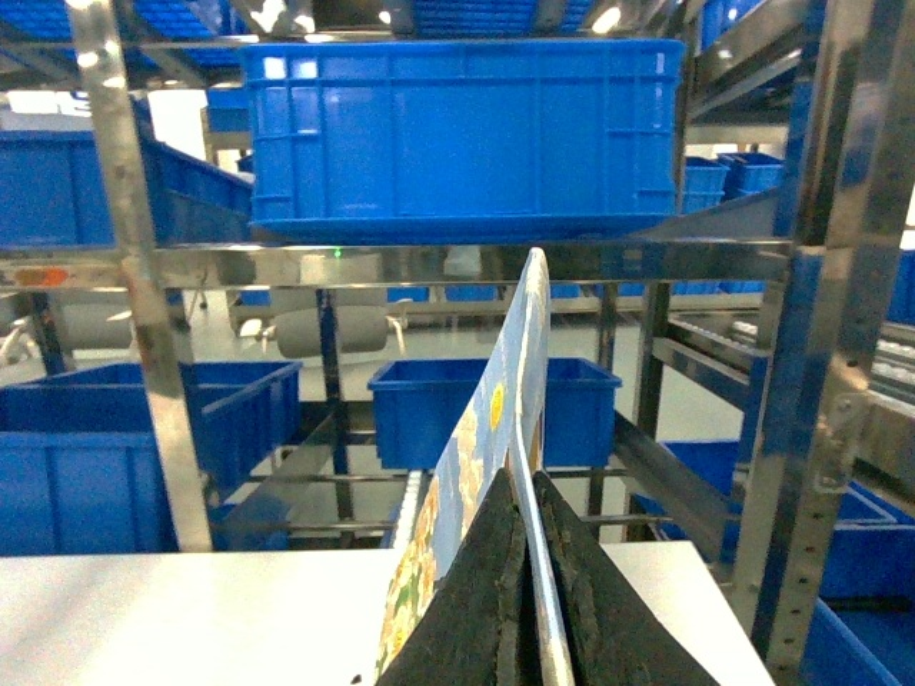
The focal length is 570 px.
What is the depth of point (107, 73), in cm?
49.2
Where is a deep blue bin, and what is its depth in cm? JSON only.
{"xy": [512, 142], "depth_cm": 52.9}
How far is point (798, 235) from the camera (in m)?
0.550
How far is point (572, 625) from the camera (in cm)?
6.8
